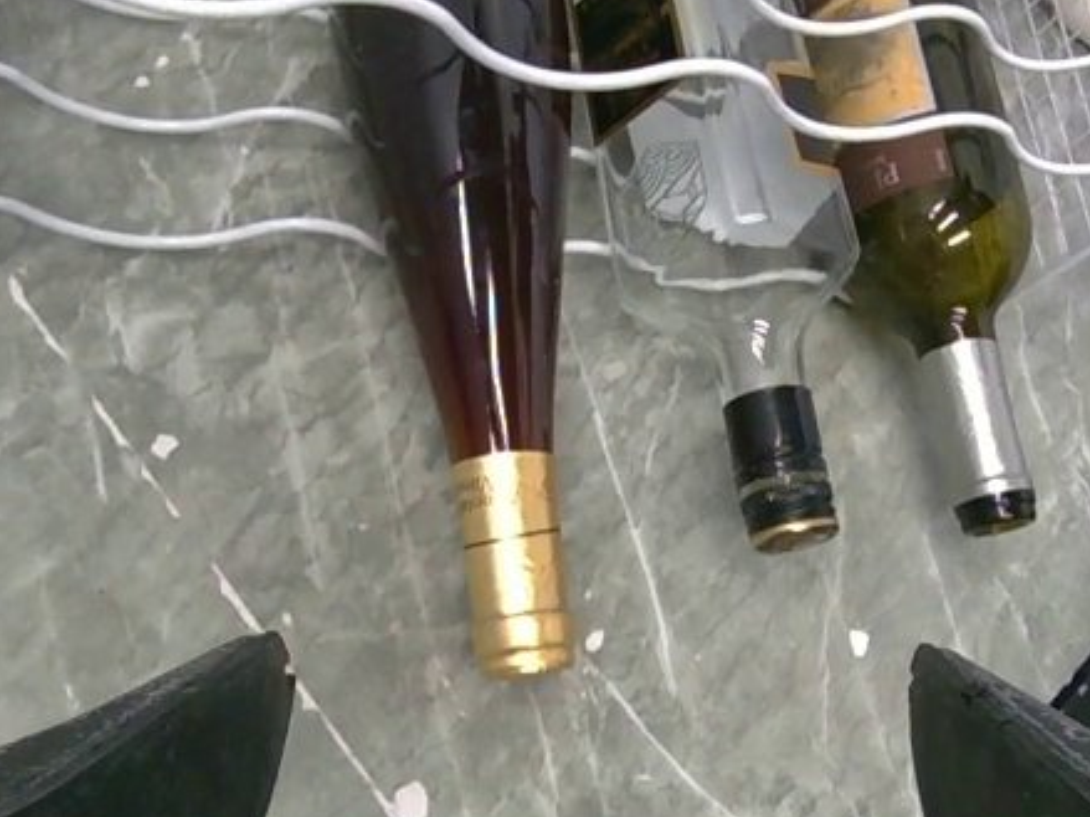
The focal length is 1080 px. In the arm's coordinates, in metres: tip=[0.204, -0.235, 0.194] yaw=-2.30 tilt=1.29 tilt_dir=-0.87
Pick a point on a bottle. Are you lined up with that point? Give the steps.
Bottle: pixel (463, 135)
Going straight down, the gripper lands at: (333, 811)
Error right in the picture ≈ 0.001 m
Error up in the picture ≈ 0.182 m
Picture right, in the arm's axes = (cos(yaw), sin(yaw)) = (cos(-2.30), sin(-2.30)) = (-0.666, -0.746)
Picture up, in the arm's axes = (-sin(yaw), cos(yaw)) = (0.746, -0.666)
Move = error right × picture right + error up × picture up = 0.001 × (-0.666, -0.746) + 0.182 × (0.746, -0.666) = (0.135, -0.122) m
Goal = tip + move = (0.204, -0.235) + (0.135, -0.122) = (0.339, -0.357) m
Length of the move = √(0.135² + (-0.122)²) = 0.182 m
Lined up (within 0.02 m)? 0.182 ≥ 0.02, so no
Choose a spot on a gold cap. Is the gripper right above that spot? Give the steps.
Gold cap: pixel (500, 482)
Going straight down, the gripper lands at: (333, 811)
Error right in the picture ≈ 0.028 m
Error up in the picture ≈ 0.088 m
Picture right, in the arm's axes = (cos(yaw), sin(yaw)) = (cos(-2.30), sin(-2.30)) = (-0.666, -0.746)
Picture up, in the arm's axes = (-sin(yaw), cos(yaw)) = (0.746, -0.666)
Move = error right × picture right + error up × picture up = 0.028 × (-0.666, -0.746) + 0.088 × (0.746, -0.666) = (0.047, -0.079) m
Goal = tip + move = (0.204, -0.235) + (0.047, -0.079) = (0.251, -0.314) m
Length of the move = √(0.047² + (-0.079)²) = 0.092 m
Lined up (within 0.02 m)? 0.092 ≥ 0.02, so no
